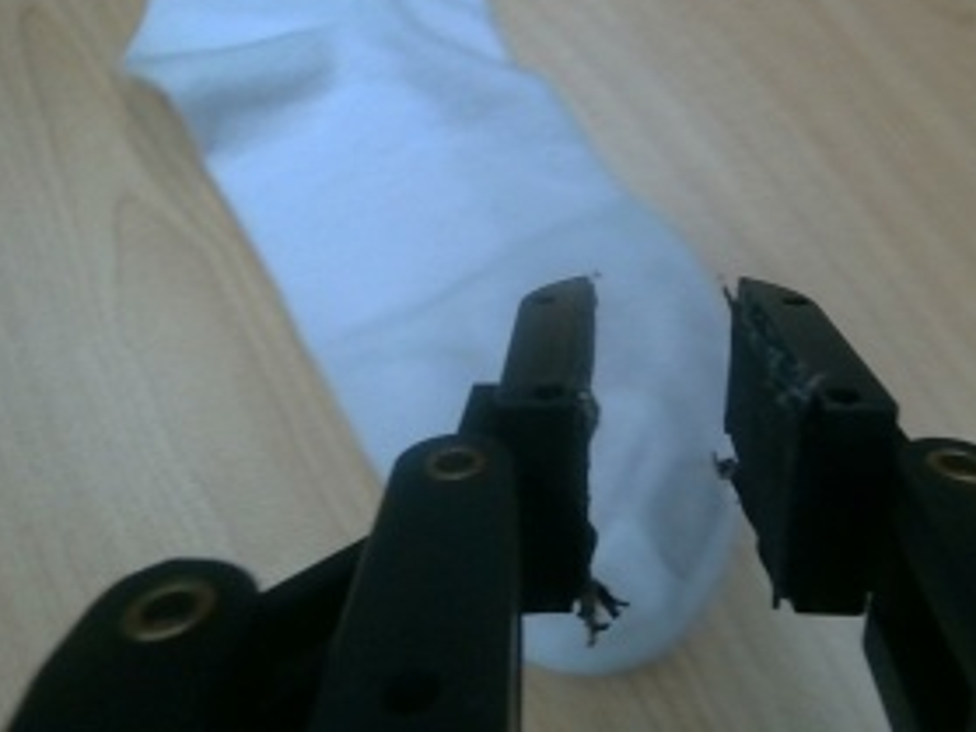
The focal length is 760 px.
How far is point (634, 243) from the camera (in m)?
0.181
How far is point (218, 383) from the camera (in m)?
0.162
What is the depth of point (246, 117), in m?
0.179
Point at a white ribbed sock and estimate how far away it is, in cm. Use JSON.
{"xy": [425, 197], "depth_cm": 17.8}
